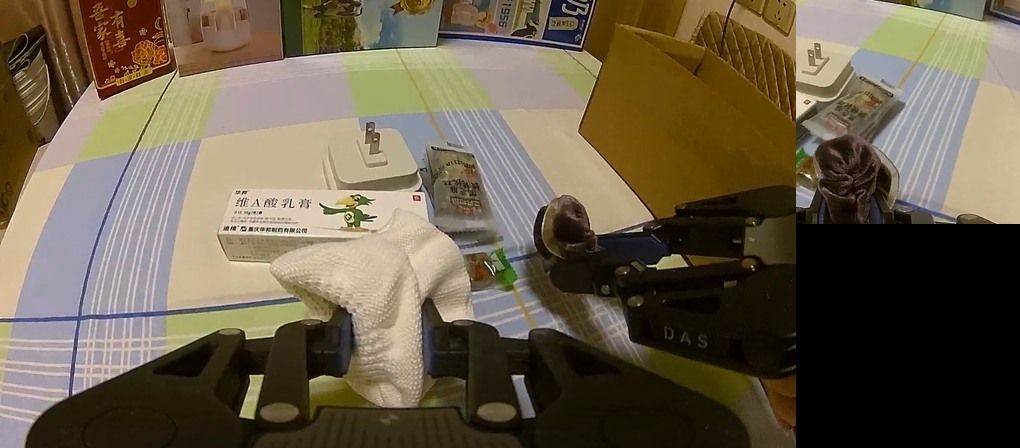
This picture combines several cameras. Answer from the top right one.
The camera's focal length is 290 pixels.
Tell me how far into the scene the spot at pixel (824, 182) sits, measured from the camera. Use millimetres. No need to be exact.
Roughly 126 mm
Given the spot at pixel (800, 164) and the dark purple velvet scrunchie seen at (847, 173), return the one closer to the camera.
The dark purple velvet scrunchie seen at (847, 173)
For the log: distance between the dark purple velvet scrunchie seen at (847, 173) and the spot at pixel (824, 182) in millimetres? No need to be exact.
Roughly 11 mm
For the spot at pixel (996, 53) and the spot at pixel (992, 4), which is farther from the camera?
The spot at pixel (992, 4)
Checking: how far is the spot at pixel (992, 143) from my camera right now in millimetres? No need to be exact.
Roughly 254 mm
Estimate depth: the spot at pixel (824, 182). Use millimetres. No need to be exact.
Roughly 126 mm
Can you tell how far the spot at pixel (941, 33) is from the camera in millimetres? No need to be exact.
Roughly 392 mm
